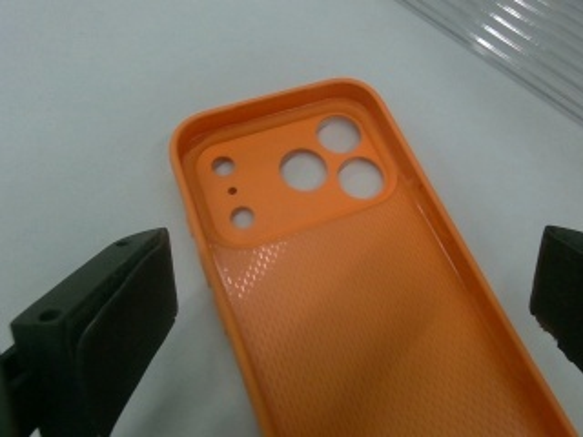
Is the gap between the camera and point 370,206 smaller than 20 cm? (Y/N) Y
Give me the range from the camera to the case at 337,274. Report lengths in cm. 12.2 cm
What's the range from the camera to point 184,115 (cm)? 14.9 cm
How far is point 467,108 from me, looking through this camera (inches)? 6.3 in
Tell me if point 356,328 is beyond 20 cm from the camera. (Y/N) N
